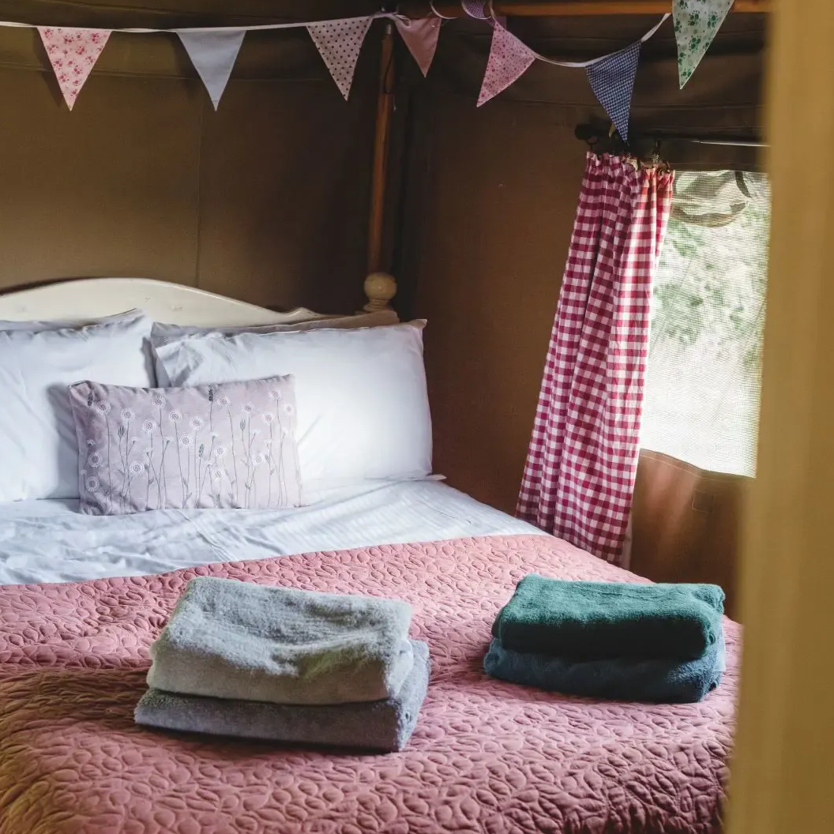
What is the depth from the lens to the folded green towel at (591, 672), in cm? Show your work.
Edge pixels: (484, 671), (723, 668)
True span across the line of sight ≈ 37.2 cm
Apparent span = √((723 - 484)² + (671 - 668)²) = 239 px
Focal length ≈ 1280 px
Depth = focal length × true span / apparent span = 1280 × 37.2 / 239 = 199.2 cm
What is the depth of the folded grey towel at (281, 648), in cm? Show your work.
Edge pixels: (158, 635), (411, 666)
True span across the line of sight ≈ 35.9 cm
Apparent span = √((411 - 158)² + (666 - 635)²) = 255 px
Depth = focal length × true span / apparent span = 1280 × 35.9 / 255 = 180.2 cm
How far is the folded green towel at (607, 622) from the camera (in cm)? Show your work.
Edge pixels: (497, 615), (721, 628)
True span across the line of sight ≈ 35.2 cm
Apparent span = √((721 - 497)² + (628 - 615)²) = 224 px
Depth = focal length × true span / apparent span = 1280 × 35.2 / 224 = 201.1 cm
